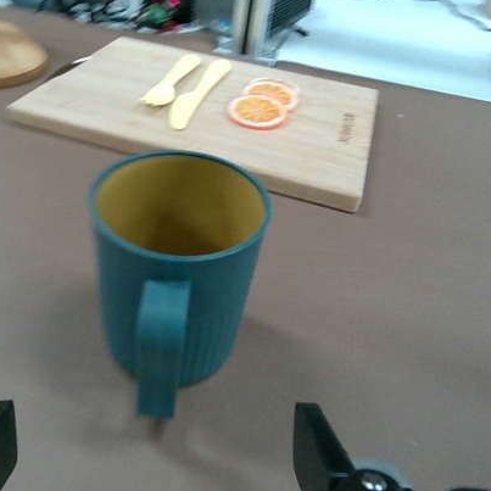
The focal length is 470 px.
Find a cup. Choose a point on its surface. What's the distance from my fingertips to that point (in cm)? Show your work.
Where the fingertips would meet: pixel (154, 429), depth: about 16.4 cm
Cup: pixel (182, 216), depth: about 27.0 cm
Forward = object depth - fingertip depth = 27.0 - 16.4 = 10.6 cm
Right of the fingertips: about 0.9 cm
Down from the fingertips: about -8.2 cm
Total distance = sqrt(forward^2 + right^2 + down^2) = sqrt(10.6^2 + 0.9^2 + (-8.2)^2) = 13.4 cm
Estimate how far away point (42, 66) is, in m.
0.547
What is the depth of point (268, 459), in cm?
22.3
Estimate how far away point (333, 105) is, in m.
0.500
